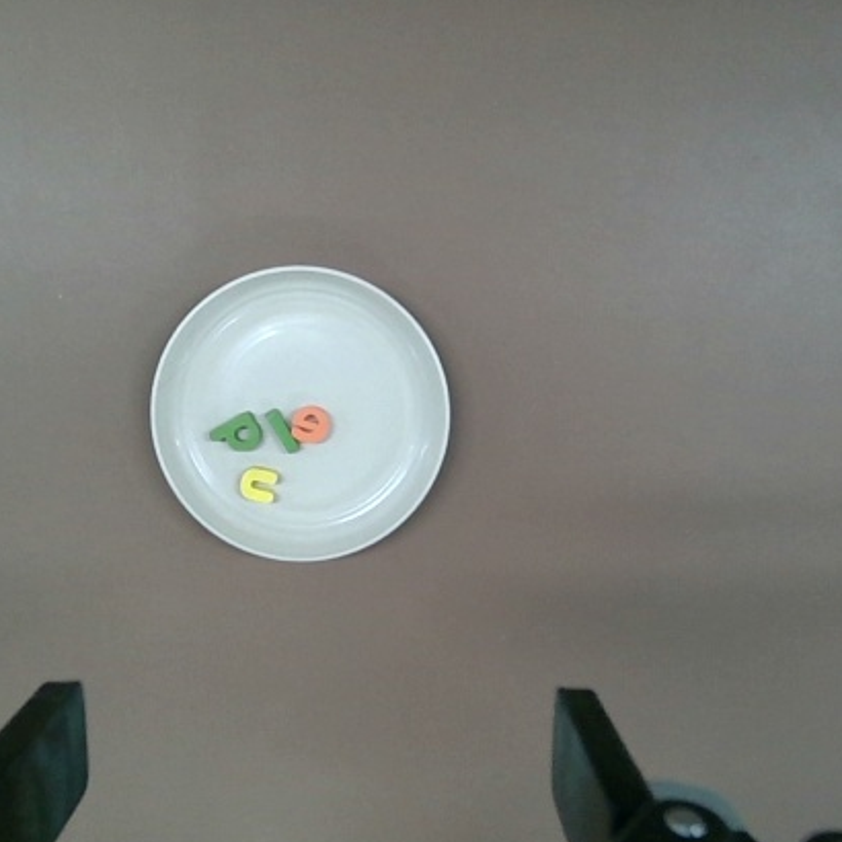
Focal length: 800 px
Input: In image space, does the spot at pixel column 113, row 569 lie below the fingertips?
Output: no
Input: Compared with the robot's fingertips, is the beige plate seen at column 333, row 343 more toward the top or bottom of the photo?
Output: top
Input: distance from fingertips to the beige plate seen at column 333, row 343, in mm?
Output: 392
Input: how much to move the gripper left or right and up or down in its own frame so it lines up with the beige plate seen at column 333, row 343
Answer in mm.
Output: left by 16; up by 64
